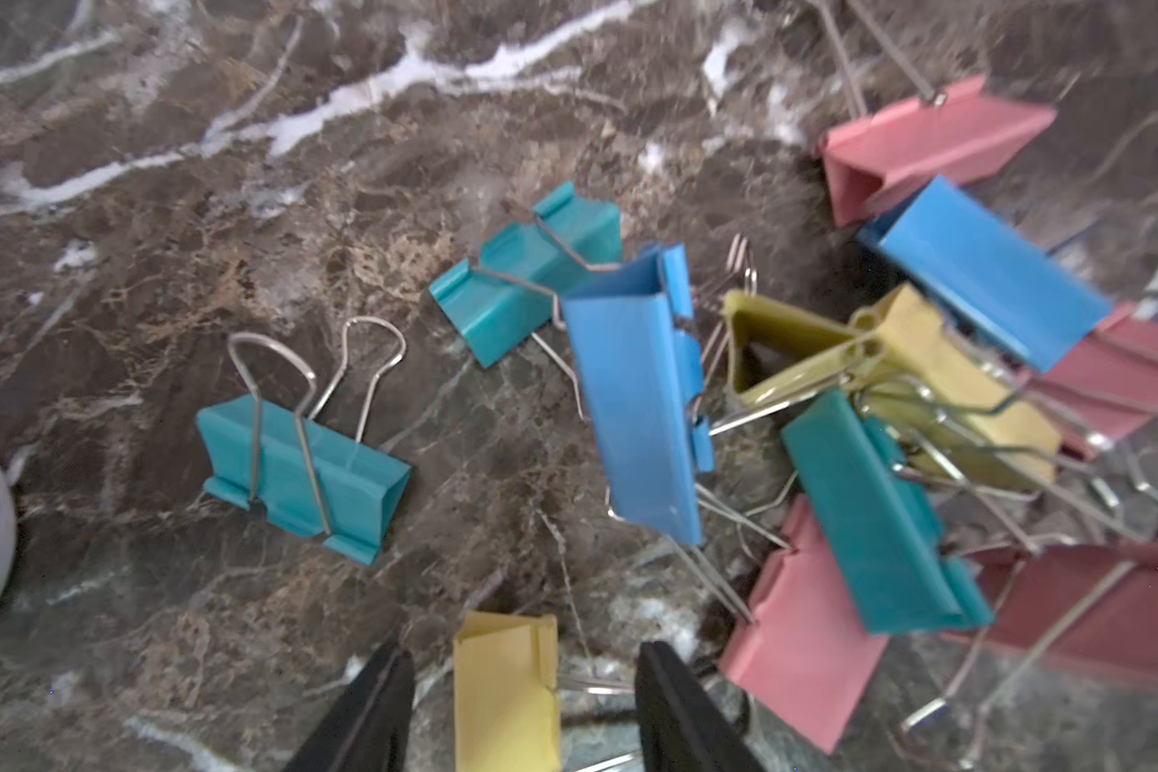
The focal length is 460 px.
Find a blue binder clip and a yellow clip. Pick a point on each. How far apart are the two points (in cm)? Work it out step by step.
Blue binder clip: at (1030, 307), depth ≈ 11.5 cm
Yellow clip: at (505, 649), depth ≈ 11.3 cm
Difference in the image plane ≈ 15.4 cm
Depth difference = 11.5 − 11.3 = 0.2 cm
Total distance = √(difference in the image plane² + depth difference²) = √(15.4² + 0.2²) = 15.4 cm
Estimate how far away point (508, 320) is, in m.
0.12
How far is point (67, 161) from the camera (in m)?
0.14
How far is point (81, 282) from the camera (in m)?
0.14
